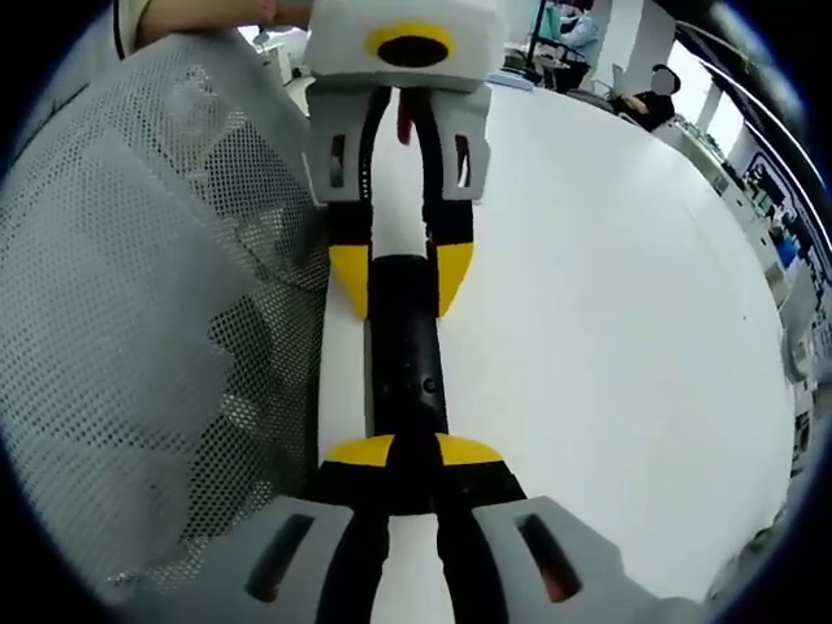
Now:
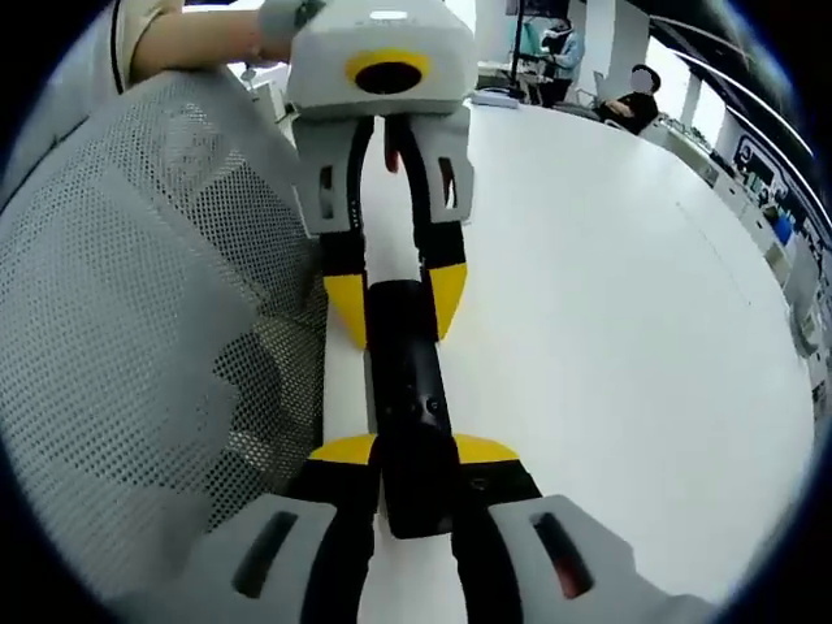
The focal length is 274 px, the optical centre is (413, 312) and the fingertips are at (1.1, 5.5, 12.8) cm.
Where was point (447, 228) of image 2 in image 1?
[458, 206]
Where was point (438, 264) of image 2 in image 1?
[446, 241]
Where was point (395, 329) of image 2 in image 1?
[398, 304]
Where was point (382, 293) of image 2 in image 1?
[387, 266]
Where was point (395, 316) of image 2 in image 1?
[398, 290]
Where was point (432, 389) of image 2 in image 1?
[430, 368]
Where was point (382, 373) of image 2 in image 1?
[382, 349]
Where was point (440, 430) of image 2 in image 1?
[435, 411]
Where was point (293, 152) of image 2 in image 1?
[302, 118]
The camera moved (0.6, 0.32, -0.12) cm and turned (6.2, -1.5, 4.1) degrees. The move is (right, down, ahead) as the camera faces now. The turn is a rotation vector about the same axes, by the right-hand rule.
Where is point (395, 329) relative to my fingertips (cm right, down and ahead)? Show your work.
Match in image 1: (398, 304)
Lens distortion: too large to triangulate
Depth by eye ≈ 16.7 cm
Right of the camera = (x − centre x) × depth ÷ focal length = (395 − 413) × 16.7 ÷ 274 = -1.1 cm
Down from the camera = (y − centre y) × depth ÷ focal length = (329 − 312) × 16.7 ÷ 274 = 1.0 cm
From the fingertips = (right, down, depth) − fingertips = (-1.1, 1.0, 16.7) − (1.1, 5.5, 12.8) = (-2.2, -4.5, 3.9) cm
If I closed now, would that point be between the fingertips? no
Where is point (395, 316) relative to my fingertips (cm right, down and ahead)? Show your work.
Match in image 1: (398, 290)
Lens distortion: small
With the camera's turn undone = (398, 290) rotated by (-6.2, 1.5, -4.1) degrees = (405, 321)
Parallax in x = 405 − 395 = 10 px
Pixels from centre = 405 − 413 = -8 px
Depth = (focal length × move right − pixels from centre × move ahead) ÷ parallax = (274 × 0.6 − (-8) × (-0.12)) ÷ 10 = (164.4 − 0.96) ÷ 10 = 163.44 ÷ 10 = 16.3 cm
Right of the camera = (x − centre x) × depth ÷ focal length = (395 − 413) × 16.3 ÷ 274 = -1.1 cm
Down from the camera = (y − centre y) × depth ÷ focal length = (316 − 312) × 16.3 ÷ 274 = 0.2 cm
From the fingertips = (right, down, depth) − fingertips = (-1.1, 0.2, 16.3) − (1.1, 5.5, 12.8) = (-2.2, -5.3, 3.5) cm
If I closed now, would that point be between the fingertips? no
